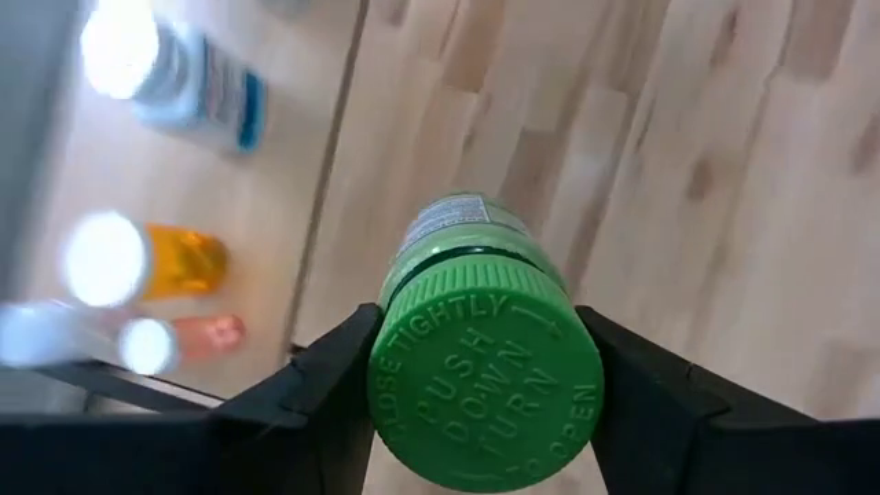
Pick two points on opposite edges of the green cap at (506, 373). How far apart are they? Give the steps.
Actual size ≈ 4.2 cm
Edges: (369, 373), (601, 373)
Size in pixels = 601 − 369 = 232 px
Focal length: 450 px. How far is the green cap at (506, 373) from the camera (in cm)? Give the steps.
Depth = focal length × actual size / size in pixels = 450 × 4.2 / 232 = 8.1 cm
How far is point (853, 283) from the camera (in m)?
0.33
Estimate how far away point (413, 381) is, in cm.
8.1
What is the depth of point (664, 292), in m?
0.36
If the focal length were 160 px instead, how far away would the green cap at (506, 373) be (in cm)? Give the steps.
Depth = focal length × actual size / size in pixels = 160 × 4.2 / 232 = 2.9 cm
